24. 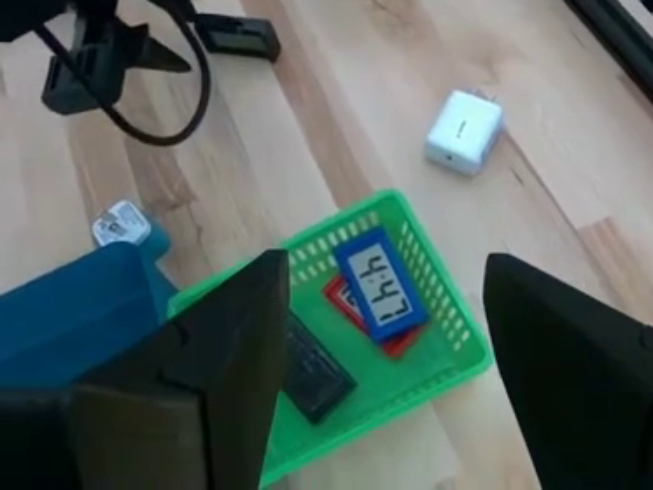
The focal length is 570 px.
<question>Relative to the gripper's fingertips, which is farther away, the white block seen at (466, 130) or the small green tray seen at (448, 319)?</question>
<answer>The white block.</answer>
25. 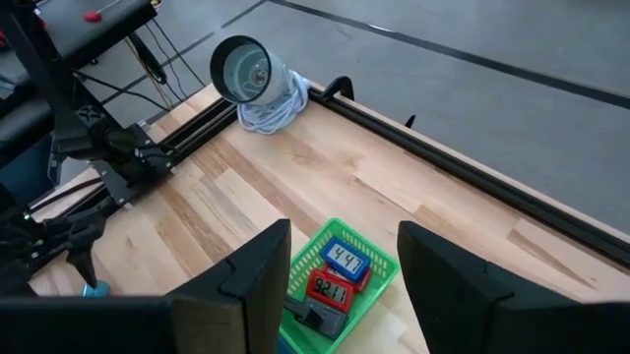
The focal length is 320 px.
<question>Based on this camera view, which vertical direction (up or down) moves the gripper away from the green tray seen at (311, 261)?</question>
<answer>Up.</answer>
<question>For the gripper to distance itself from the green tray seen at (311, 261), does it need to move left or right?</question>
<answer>Right.</answer>
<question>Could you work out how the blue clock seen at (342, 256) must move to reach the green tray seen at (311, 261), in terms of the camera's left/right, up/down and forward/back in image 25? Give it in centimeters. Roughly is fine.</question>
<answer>Left by 4 cm, down by 1 cm, forward by 1 cm.</answer>
